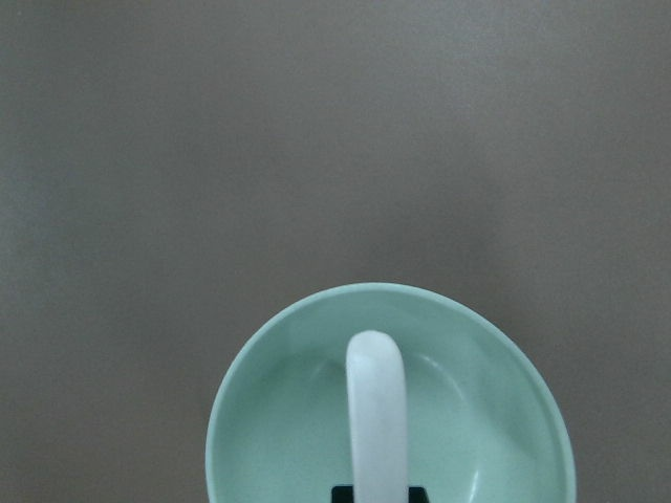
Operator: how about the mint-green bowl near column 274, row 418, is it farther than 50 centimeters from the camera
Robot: No
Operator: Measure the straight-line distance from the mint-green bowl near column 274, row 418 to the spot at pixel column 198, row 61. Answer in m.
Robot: Around 0.199 meters
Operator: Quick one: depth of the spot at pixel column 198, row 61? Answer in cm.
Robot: Around 27.6 centimeters
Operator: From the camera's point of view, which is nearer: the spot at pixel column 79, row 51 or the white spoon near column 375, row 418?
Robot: The white spoon near column 375, row 418
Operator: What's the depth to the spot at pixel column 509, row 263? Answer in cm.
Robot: Around 22.8 centimeters
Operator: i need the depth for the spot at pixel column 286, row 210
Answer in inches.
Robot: Around 10.0 inches
